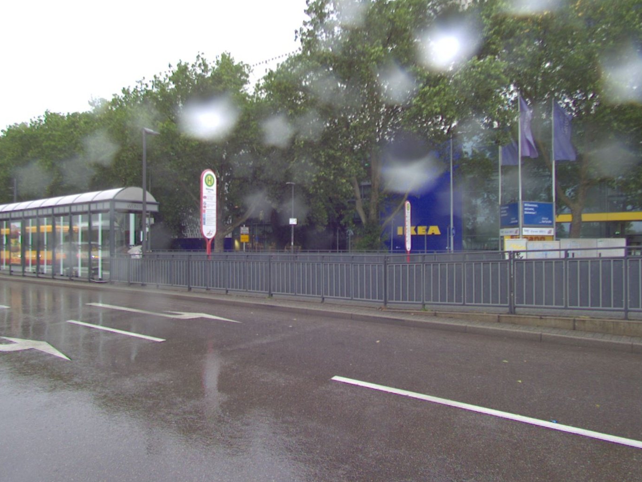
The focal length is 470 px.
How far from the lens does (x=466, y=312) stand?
25.5 feet

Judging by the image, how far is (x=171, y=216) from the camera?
49.2m

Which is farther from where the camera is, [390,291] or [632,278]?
[390,291]

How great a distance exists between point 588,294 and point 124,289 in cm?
1129

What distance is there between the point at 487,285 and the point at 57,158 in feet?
176

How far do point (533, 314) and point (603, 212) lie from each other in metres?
49.8

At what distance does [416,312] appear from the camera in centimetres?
817

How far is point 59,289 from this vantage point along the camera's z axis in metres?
14.7

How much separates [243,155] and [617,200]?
123ft

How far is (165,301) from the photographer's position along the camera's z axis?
11.3 meters

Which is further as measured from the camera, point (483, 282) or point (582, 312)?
point (483, 282)

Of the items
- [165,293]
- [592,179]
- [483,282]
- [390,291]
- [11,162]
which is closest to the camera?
[483,282]

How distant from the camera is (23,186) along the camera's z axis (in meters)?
54.4

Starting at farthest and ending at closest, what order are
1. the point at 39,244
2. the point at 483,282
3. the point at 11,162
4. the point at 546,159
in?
the point at 11,162, the point at 546,159, the point at 39,244, the point at 483,282

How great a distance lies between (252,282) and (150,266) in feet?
13.4

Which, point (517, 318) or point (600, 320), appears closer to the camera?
point (600, 320)

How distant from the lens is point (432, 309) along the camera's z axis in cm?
826

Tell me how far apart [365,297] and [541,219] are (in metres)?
26.2

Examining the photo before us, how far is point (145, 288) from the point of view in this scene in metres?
13.2

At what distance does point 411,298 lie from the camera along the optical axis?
333 inches

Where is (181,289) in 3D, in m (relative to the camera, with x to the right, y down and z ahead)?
(-3.85, 1.31, 12.53)

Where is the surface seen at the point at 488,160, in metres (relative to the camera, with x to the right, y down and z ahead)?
(13.11, -6.21, 38.22)

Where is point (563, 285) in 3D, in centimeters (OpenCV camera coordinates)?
(348, 63, 714)
